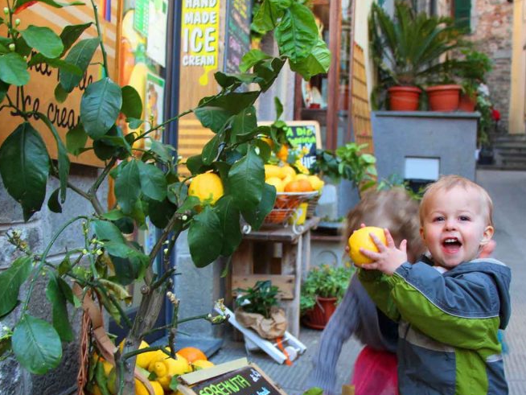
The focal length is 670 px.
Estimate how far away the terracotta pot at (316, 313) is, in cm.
514.5
